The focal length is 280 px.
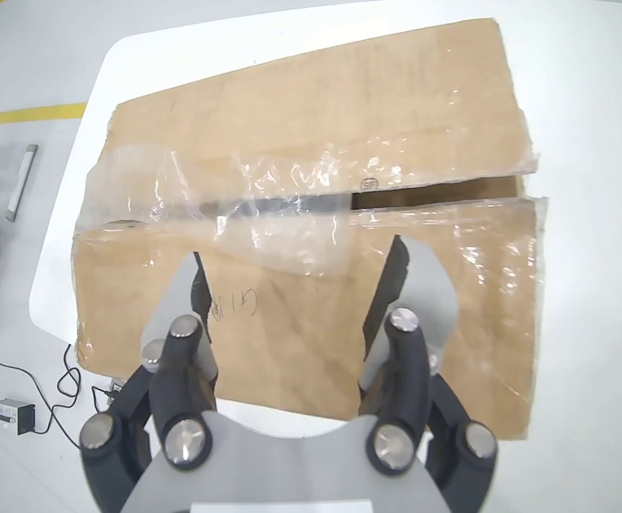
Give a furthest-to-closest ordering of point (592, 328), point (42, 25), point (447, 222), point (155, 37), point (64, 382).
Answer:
1. point (42, 25)
2. point (64, 382)
3. point (155, 37)
4. point (592, 328)
5. point (447, 222)

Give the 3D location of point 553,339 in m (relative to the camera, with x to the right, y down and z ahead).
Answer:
(0.240, 0.082, 0.266)

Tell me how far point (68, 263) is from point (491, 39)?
24.64 inches

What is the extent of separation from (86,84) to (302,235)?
2.074m

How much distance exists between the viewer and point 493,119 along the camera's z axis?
14.6 cm

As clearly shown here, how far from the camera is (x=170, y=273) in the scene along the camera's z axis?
0.191 m

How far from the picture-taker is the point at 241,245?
0.179 m

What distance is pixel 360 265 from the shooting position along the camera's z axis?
15.8 cm

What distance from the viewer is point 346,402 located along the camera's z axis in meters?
0.155

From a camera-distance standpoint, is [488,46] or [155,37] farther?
[155,37]

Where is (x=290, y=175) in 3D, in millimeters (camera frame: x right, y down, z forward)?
(-13, -51, 171)

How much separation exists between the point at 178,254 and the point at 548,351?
0.351 meters

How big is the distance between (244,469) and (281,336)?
0.117 meters

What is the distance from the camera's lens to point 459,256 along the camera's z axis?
0.449 ft

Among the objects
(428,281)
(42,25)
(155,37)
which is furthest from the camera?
(42,25)

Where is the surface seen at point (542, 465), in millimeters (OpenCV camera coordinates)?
(225, 202, 250)

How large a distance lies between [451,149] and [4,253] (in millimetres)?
2176

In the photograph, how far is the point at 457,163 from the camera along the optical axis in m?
0.145

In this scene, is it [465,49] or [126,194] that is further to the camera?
[126,194]

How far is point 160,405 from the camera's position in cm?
6.1

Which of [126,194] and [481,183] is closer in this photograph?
[481,183]

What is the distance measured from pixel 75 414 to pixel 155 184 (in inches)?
56.40

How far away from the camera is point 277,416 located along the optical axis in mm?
316
